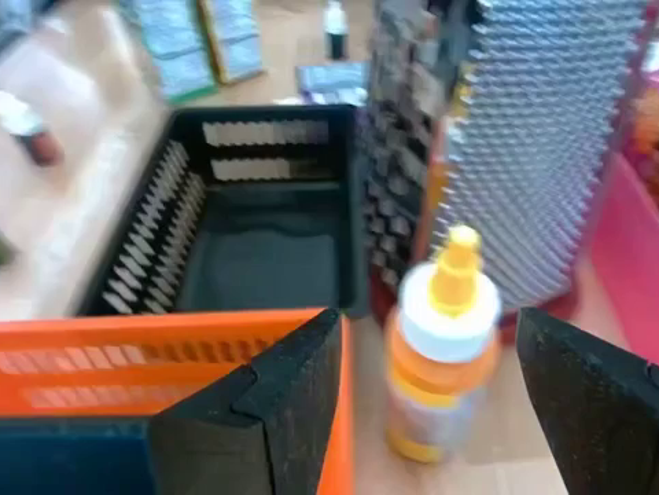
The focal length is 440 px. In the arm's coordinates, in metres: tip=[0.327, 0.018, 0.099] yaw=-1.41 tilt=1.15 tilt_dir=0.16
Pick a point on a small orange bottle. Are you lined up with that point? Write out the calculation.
Small orange bottle: pixel (444, 344)
Going straight down, the gripper lands at: (419, 407)
Error right in the image ~ 0.006 m
Error up in the image ~ 0.006 m
Image right, in the arm's axes = (cos(yaw), sin(yaw)) = (cos(-1.41), sin(-1.41)) = (0.160, -0.987)
Image up, in the arm's axes = (-sin(yaw), cos(yaw)) = (0.987, 0.160)
Move = error right * image right + error up * image up = 0.006 * (0.160, -0.987) + 0.006 * (0.987, 0.160) = (0.007, -0.005) m
New position = tip + move = (0.327, 0.018) + (0.007, -0.005) = (0.334, 0.013) m
Distance to move = sqrt(0.007**2 + (-0.005)**2) = 0.009 m
Lined up (within 0.02 m)? 0.009 < 0.02, so yes
